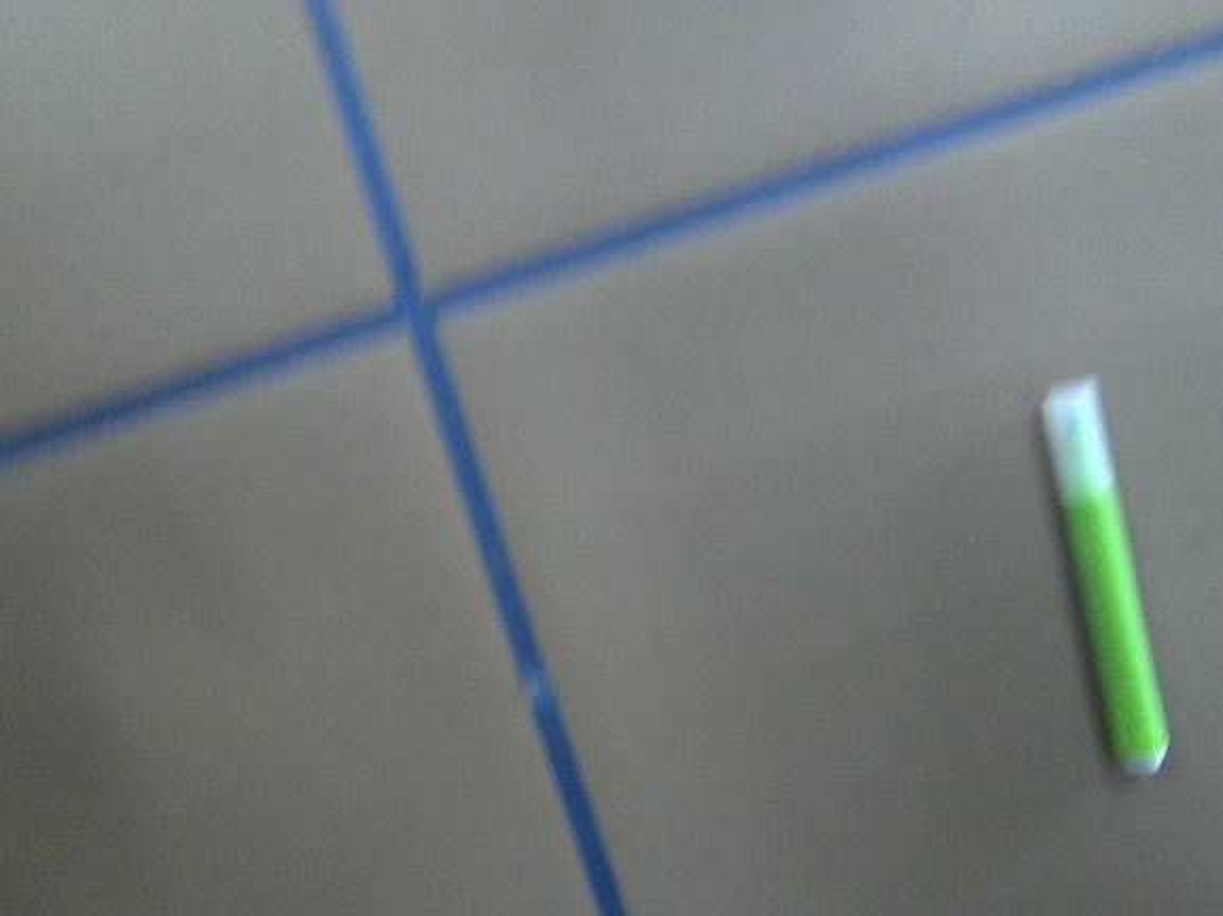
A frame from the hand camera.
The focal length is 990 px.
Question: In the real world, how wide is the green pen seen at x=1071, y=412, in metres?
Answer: 0.019 metres

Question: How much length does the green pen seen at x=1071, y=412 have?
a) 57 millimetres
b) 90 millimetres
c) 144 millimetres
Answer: c

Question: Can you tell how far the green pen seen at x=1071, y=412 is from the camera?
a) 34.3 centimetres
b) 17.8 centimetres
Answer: a

